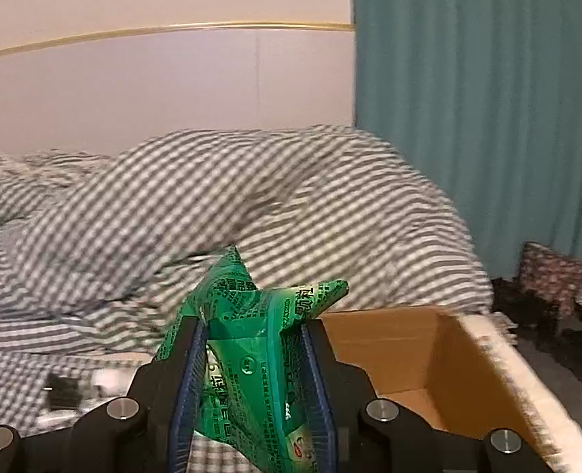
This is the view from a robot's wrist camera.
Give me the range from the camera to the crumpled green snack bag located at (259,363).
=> 10.8 cm
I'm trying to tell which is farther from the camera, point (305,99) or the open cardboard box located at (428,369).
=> Point (305,99)
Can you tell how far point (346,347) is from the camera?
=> 51.5 cm
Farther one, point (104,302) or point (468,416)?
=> Point (104,302)
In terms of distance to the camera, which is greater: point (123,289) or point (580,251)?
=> Point (580,251)
